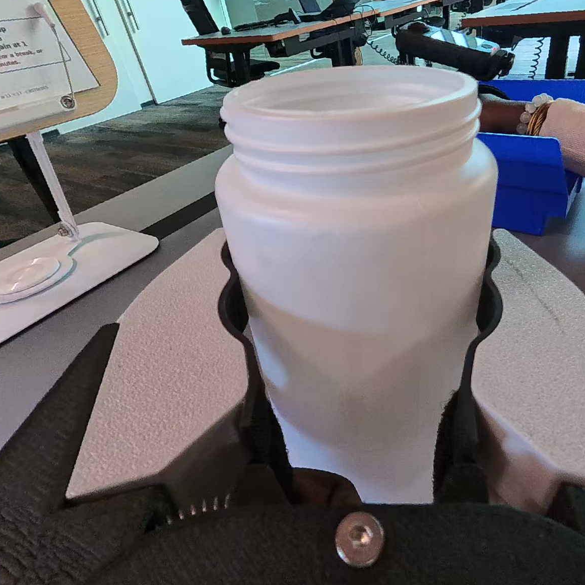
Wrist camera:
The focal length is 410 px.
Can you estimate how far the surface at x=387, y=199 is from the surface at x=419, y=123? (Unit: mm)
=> Approx. 15 mm.
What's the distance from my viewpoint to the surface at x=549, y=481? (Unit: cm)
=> Approx. 5.7 cm.
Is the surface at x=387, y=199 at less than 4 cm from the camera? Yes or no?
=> No.
